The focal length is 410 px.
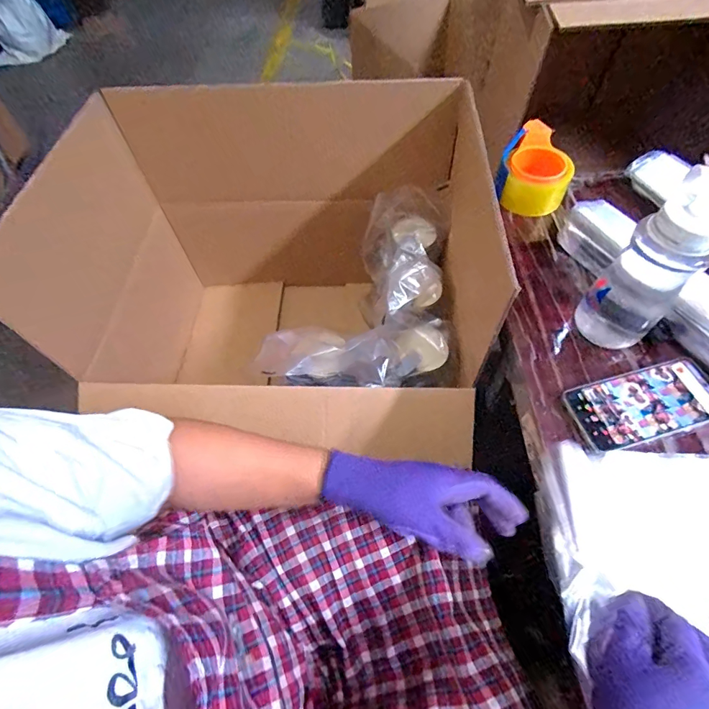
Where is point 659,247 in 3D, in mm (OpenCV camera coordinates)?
(297, -104, 400)

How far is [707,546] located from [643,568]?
0.077 metres

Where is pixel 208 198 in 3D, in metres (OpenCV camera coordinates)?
(-0.340, -0.364, 0.955)

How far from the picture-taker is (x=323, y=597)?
1.461ft

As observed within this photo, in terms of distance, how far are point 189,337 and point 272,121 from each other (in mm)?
564

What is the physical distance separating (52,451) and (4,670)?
0.113m

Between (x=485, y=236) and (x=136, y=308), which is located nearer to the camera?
(x=485, y=236)

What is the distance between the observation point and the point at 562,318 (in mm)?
532

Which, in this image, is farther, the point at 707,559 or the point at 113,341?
the point at 113,341

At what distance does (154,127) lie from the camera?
2.526ft

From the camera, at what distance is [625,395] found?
1.503 ft

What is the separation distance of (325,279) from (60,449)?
3.044 feet

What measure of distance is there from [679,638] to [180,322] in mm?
1080

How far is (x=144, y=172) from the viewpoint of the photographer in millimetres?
862

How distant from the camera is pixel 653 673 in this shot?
0.946 ft

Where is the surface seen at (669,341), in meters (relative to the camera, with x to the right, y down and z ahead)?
(0.369, -0.015, 0.481)

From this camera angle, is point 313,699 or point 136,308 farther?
point 136,308

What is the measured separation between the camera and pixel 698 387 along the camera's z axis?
1.501 feet

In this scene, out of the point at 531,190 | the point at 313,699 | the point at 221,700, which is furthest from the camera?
the point at 531,190

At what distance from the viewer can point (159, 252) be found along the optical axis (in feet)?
3.314

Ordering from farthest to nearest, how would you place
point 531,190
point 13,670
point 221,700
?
point 531,190 → point 221,700 → point 13,670

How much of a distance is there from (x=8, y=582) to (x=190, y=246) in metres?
0.959

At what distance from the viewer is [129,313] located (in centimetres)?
101.5
